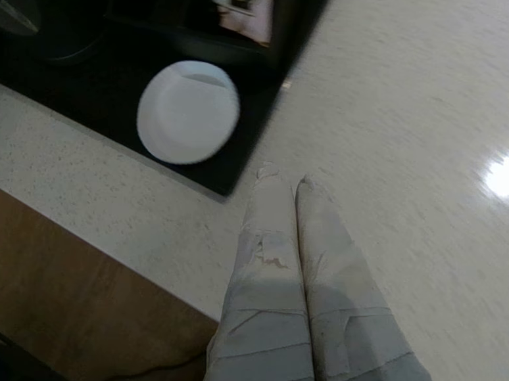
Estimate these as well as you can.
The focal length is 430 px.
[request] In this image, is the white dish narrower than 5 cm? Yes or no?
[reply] no
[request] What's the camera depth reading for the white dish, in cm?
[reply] 41.3 cm
